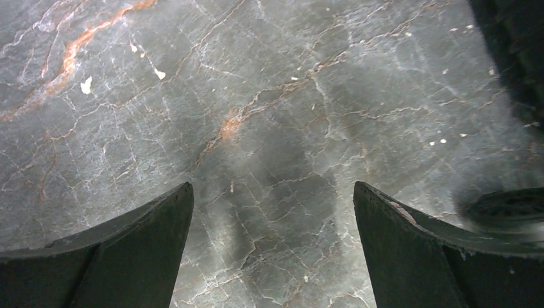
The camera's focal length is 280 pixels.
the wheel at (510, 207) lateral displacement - Right: 12.8cm
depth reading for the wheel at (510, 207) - 14.8cm
